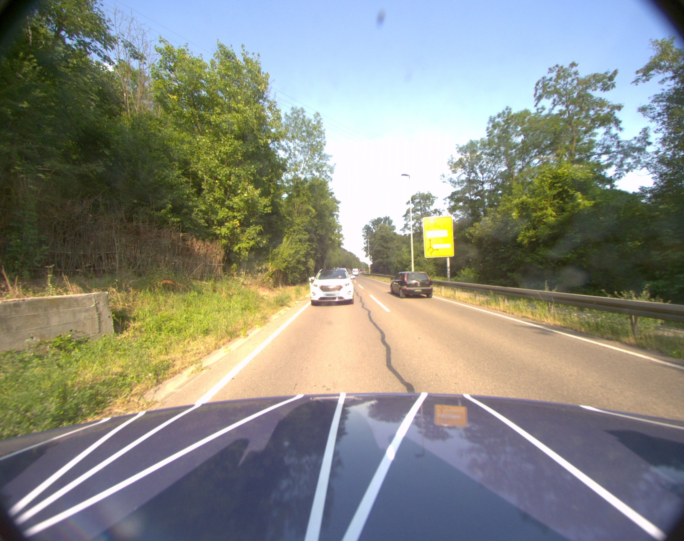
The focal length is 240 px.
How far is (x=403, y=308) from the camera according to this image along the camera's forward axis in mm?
9978

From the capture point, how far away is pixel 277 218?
969 inches

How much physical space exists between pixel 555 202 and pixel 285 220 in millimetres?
20688

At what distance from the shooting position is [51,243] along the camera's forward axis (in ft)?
17.2

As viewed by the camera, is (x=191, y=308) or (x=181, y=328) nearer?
(x=181, y=328)

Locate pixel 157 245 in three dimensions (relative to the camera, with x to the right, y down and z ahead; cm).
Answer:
(-604, -91, 780)

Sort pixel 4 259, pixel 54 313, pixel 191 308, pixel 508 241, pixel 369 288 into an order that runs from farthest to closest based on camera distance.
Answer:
pixel 369 288, pixel 508 241, pixel 191 308, pixel 4 259, pixel 54 313

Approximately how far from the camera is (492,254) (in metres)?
15.6

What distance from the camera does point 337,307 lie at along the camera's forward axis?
35.5 ft

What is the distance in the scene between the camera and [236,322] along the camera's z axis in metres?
7.64

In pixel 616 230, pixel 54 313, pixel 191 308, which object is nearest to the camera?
pixel 54 313

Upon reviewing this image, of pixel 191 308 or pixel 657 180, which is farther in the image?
pixel 657 180

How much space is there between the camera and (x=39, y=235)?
505 centimetres

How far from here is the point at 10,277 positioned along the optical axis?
15.2 ft

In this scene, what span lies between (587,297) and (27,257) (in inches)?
676

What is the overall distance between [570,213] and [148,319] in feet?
53.1

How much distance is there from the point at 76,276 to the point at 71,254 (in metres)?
0.51

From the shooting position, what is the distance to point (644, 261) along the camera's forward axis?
37.6ft

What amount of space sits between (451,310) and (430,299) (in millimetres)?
1391

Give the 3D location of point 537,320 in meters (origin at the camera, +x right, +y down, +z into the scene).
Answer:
(5.95, 1.46, 7.37)

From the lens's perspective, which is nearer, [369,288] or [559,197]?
[559,197]

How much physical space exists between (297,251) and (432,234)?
11399 millimetres

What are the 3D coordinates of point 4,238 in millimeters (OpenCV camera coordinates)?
(-6167, -626, 4371)
